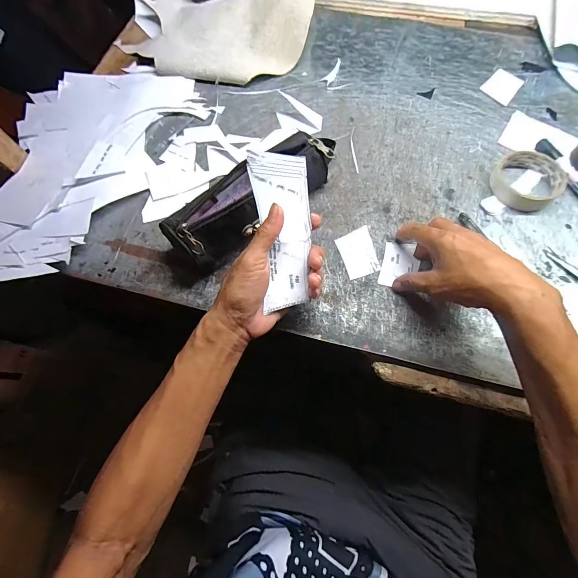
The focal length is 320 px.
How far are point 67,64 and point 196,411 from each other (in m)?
1.568

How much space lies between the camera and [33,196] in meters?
0.440

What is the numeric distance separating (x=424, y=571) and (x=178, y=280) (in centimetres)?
46.1

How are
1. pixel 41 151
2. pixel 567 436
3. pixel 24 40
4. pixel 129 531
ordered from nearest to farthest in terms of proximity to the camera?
pixel 567 436 < pixel 129 531 < pixel 41 151 < pixel 24 40

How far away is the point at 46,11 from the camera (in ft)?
3.748

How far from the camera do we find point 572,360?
0.819ft

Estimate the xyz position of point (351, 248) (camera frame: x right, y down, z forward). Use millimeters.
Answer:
(81, -51, 414)

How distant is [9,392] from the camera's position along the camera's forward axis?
114.7cm

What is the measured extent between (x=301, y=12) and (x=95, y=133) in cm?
37.9

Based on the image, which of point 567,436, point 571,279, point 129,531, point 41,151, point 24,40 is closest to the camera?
point 567,436

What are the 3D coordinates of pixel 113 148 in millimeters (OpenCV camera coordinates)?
(-253, -202, 471)

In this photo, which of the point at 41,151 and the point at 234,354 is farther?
the point at 41,151

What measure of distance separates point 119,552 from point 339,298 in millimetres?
315

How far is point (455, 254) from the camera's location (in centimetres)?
30.8

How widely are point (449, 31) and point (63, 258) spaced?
0.721m

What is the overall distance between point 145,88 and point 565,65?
67.8 cm

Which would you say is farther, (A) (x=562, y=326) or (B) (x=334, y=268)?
(B) (x=334, y=268)

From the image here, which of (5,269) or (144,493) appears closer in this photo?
(144,493)

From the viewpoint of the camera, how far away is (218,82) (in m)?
0.529

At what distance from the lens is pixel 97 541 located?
0.270 m

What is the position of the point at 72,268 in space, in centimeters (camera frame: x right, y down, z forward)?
(-26.5, -2.5, 39.9)

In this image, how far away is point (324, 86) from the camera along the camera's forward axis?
20.91 inches

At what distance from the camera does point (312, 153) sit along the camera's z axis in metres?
0.403
